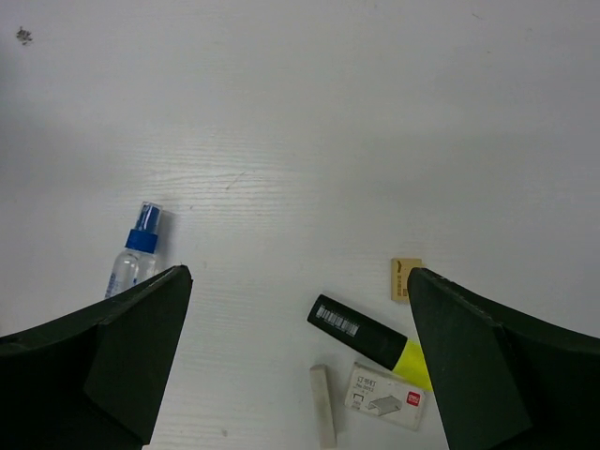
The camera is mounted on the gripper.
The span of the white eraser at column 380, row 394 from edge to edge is 0.03 m.
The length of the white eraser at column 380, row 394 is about 0.05 m.
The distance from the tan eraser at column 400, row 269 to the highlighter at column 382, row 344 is 0.06 m.
